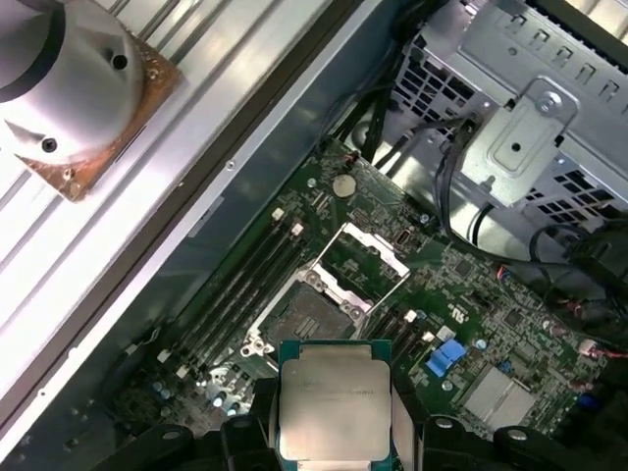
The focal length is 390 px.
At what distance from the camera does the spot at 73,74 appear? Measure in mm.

286 millimeters

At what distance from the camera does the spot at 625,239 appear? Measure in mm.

254 millimeters

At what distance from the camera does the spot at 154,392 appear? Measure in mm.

323 millimeters

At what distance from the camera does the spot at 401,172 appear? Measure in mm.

350 millimeters

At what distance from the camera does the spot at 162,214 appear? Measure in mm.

183 millimeters

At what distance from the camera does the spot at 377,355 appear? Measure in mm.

158 millimeters

